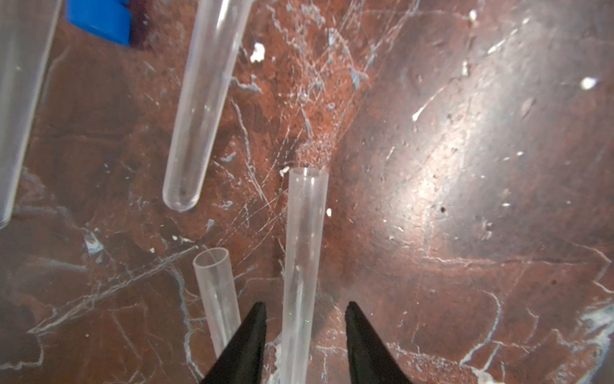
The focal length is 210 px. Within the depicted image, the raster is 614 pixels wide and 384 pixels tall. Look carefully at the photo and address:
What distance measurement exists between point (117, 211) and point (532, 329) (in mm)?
206

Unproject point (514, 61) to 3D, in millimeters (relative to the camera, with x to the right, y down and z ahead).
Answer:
(71, -41, 73)

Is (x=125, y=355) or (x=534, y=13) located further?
(x=125, y=355)

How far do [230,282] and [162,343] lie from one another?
0.070 metres

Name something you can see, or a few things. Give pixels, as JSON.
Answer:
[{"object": "clear test tube", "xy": [301, 253]}]

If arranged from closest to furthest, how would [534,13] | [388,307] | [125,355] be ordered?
[534,13] → [388,307] → [125,355]

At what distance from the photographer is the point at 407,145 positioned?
0.275ft

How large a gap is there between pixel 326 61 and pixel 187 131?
0.059 metres

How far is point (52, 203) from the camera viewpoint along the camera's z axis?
107mm

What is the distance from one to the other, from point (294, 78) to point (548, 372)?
180mm

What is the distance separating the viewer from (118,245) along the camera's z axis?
0.363ft

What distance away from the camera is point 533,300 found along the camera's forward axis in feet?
0.321

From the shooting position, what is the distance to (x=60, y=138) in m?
0.096

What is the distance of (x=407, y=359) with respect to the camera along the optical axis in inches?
4.51

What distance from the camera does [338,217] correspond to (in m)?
0.095

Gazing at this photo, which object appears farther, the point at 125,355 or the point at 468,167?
the point at 125,355

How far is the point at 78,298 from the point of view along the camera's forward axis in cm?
12.4

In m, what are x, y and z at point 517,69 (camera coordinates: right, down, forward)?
(0.072, -0.039, 0.073)
